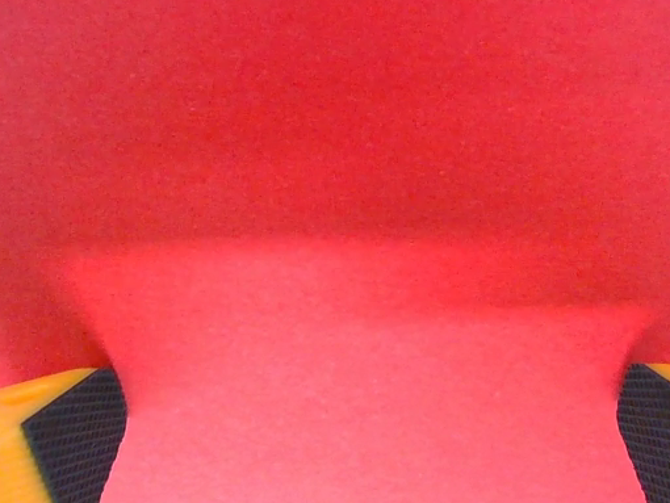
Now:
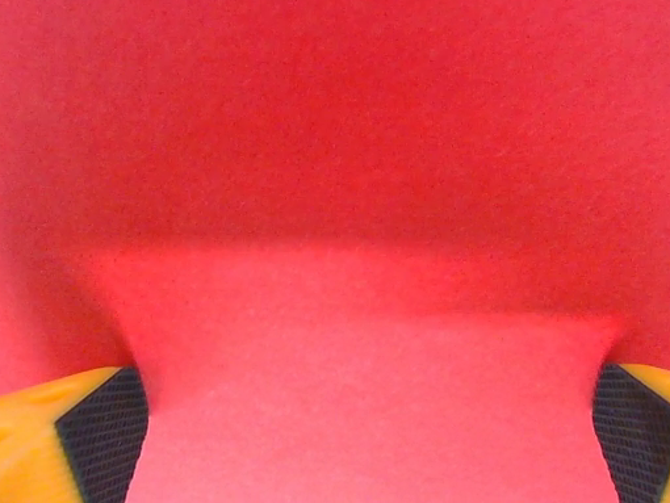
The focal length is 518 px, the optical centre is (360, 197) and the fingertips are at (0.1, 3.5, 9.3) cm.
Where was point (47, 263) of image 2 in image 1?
[15, 269]
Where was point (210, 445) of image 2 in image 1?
[193, 447]
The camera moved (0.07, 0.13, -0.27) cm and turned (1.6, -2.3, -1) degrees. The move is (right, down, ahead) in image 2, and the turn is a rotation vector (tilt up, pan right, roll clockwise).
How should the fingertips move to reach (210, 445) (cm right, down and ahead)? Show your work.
Match in image 1: (193, 447)
Lens distortion: small
Without the rotation = (193, 447) rotated by (-1.6, 2.3, 1) degrees = (209, 459)
Shift in y = 459 - 445 = 14 px
Pixels from centre = 459 - 197 = 262 px
Depth = (focal length * move down - pixels from centre * move ahead) / shift = (518 * 0.13 - 262 * (-0.27)) / 14 = (67.34 - (-70.74)) / 14 = 138.08 / 14 = 9.9 cm
Right of the camera = (x - centre x) * depth / focal length = (210 - 360) * 9.9 / 518 = -2.9 cm
Down from the camera = (y - centre y) * depth / focal length = (445 - 197) * 9.9 / 518 = 4.7 cm
Offset = (right, down, depth) - fingertips = (-2.9, 4.7, 9.9) - (0.1, 3.5, 9.3) = (-3.0, 1.2, 0.6) cm
Is that point where the fingertips would close? maybe
